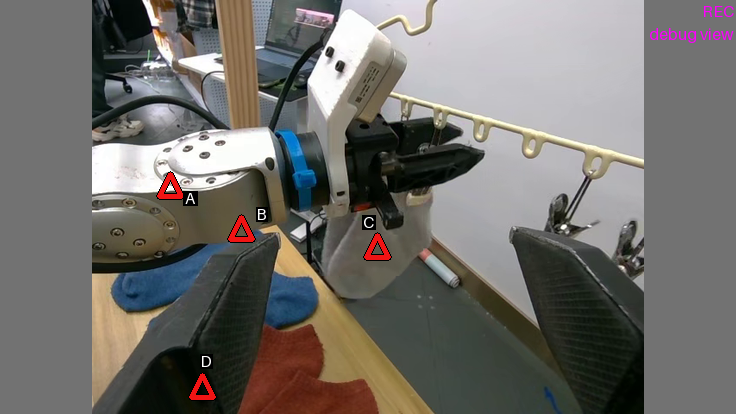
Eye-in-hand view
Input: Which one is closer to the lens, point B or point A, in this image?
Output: point A
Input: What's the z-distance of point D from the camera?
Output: 2.4 in
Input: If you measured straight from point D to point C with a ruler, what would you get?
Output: 10.1 in
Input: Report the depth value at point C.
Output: 12.4 in
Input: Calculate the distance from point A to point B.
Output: 1.9 in
